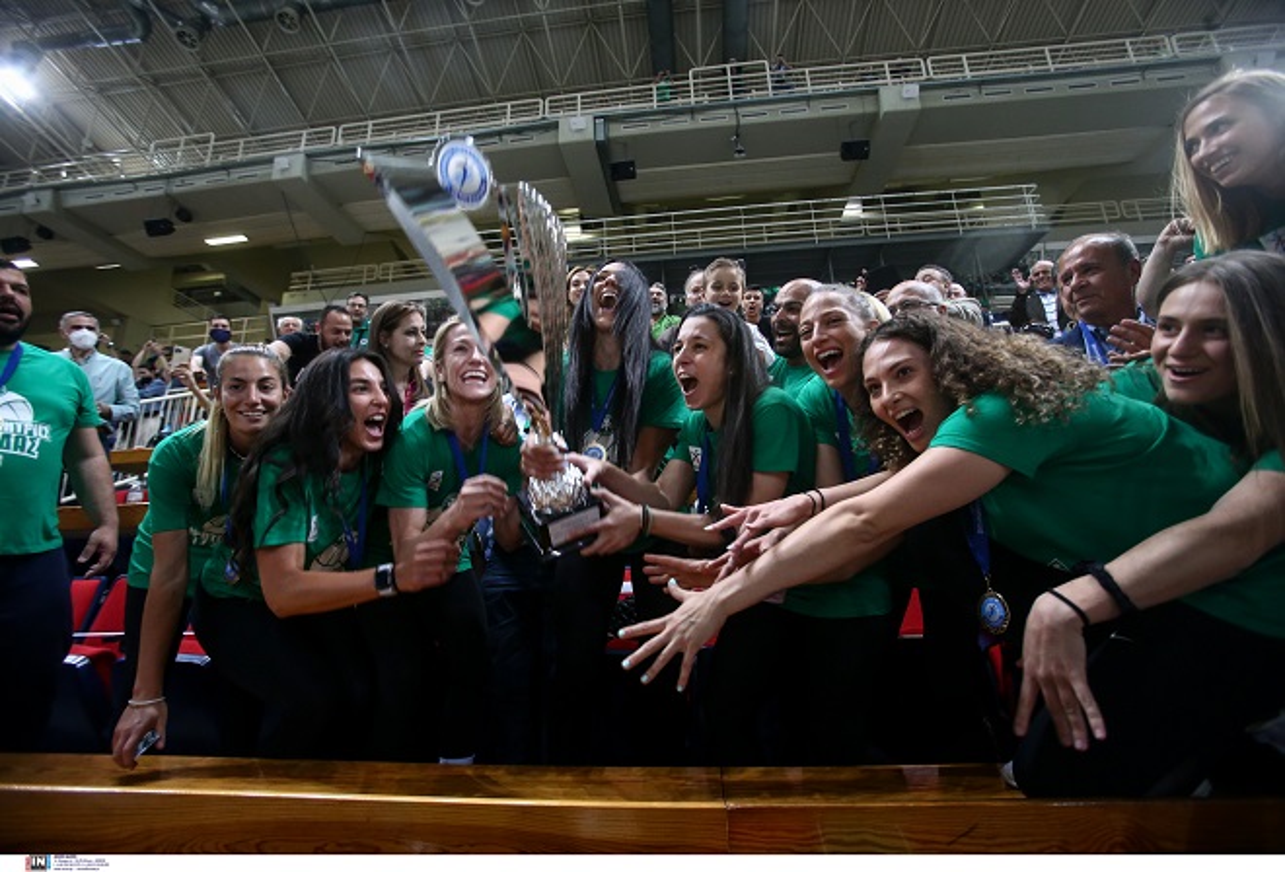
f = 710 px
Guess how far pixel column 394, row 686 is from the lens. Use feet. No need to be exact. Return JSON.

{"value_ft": 6}

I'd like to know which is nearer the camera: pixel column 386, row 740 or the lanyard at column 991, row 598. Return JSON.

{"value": "lanyard at column 991, row 598"}

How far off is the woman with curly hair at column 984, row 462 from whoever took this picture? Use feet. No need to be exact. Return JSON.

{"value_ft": 4}

